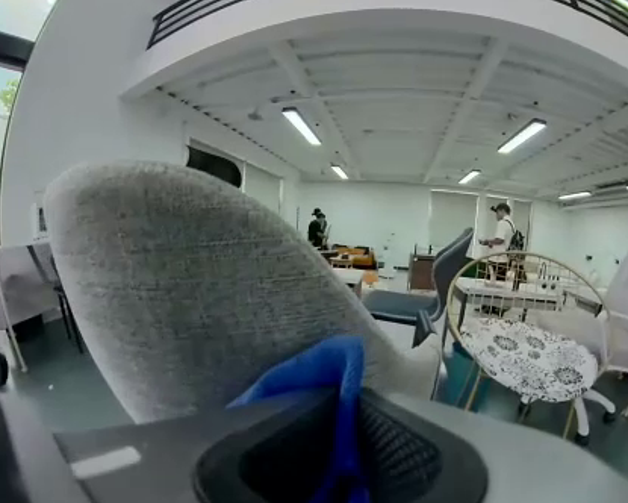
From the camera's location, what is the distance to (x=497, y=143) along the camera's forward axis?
10.016 ft

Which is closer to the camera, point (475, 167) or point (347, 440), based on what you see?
point (347, 440)

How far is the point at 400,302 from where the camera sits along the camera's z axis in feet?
3.56

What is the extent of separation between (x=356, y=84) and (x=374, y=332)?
3156mm

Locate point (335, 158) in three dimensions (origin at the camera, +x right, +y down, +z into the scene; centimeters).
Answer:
(43.0, -205.7, 491.1)

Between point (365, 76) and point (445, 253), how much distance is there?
2.52 meters

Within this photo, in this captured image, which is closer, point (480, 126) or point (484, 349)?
point (484, 349)

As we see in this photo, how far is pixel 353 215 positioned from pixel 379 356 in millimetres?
5170

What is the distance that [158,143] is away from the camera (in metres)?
2.82

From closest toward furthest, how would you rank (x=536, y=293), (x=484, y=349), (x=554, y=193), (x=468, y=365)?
(x=484, y=349) → (x=468, y=365) → (x=536, y=293) → (x=554, y=193)

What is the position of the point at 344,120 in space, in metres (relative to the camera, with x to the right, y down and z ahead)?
(0.436, -2.119, 3.461)

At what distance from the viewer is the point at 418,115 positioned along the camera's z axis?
2.95 meters

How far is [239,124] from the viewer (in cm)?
381.3

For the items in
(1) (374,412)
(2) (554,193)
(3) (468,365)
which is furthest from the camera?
(2) (554,193)

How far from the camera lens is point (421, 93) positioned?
2337 millimetres

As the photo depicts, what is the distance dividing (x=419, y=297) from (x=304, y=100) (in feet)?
8.85

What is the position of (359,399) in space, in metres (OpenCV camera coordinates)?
(0.018, 0.064, 0.085)

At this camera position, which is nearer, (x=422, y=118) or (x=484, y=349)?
(x=484, y=349)

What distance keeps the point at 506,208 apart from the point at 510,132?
1.30m

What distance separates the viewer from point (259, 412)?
2.84 inches

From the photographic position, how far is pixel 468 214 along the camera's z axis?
14.209 ft

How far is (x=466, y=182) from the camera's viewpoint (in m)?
4.27

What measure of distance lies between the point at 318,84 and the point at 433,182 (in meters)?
3.27
